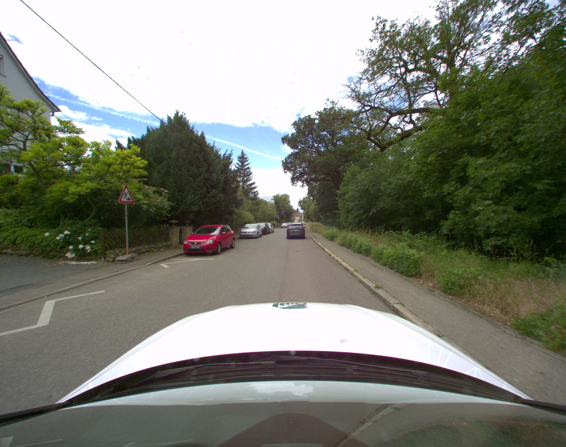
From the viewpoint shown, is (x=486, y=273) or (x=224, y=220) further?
(x=224, y=220)

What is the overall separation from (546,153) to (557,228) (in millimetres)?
1988

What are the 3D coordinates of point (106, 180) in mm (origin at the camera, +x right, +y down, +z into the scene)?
(-7412, -1678, 8701)

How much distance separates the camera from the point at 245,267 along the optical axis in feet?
23.5

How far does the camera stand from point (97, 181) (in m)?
7.79

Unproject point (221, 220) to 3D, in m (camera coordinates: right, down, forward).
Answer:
(-6.15, -0.14, 20.03)

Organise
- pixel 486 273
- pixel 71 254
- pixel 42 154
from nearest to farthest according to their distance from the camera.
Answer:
pixel 486 273 < pixel 42 154 < pixel 71 254

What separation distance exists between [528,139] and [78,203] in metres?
14.5

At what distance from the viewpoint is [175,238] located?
1223cm

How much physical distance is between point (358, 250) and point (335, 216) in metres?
23.8

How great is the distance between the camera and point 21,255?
8208mm

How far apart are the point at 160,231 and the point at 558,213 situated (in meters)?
14.2

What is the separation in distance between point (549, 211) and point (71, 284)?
11071 millimetres

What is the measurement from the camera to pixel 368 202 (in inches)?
637

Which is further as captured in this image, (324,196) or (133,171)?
(324,196)

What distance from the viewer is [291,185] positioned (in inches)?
1466

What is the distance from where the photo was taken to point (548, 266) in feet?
12.7

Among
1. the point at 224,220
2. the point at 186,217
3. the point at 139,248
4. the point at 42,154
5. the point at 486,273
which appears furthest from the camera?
the point at 224,220

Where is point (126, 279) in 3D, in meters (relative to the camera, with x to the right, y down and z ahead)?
(-4.32, 1.52, 5.71)

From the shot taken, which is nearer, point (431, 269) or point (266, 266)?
point (431, 269)

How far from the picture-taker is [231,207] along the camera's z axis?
21246 mm

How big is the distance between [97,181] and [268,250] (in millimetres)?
7588

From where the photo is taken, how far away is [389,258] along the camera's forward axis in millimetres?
6683
